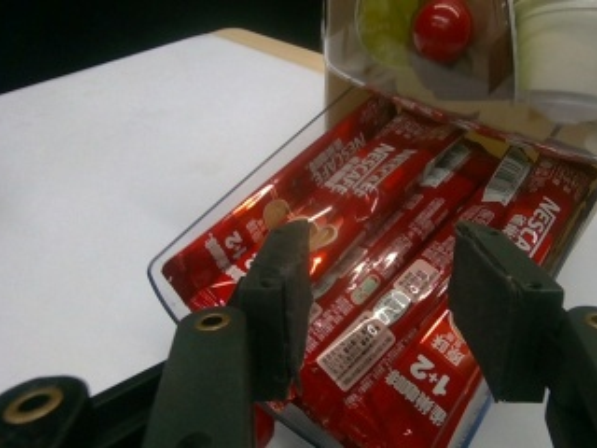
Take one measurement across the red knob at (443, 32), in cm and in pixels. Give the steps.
True size ≈ 1.7 cm
Edges: (413, 32), (472, 32)
Apparent size = 472 - 413 = 59 px
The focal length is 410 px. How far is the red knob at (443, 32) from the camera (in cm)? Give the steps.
Distance = focal length · true size / apparent size = 410 · 1.7 / 59 = 11.8 cm
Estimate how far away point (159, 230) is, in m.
0.25
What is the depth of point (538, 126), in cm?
14.3
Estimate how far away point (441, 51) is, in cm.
12.2
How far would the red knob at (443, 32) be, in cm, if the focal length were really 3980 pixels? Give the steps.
Distance = focal length · true size / apparent size = 3980 · 1.7 / 59 = 114.7 cm
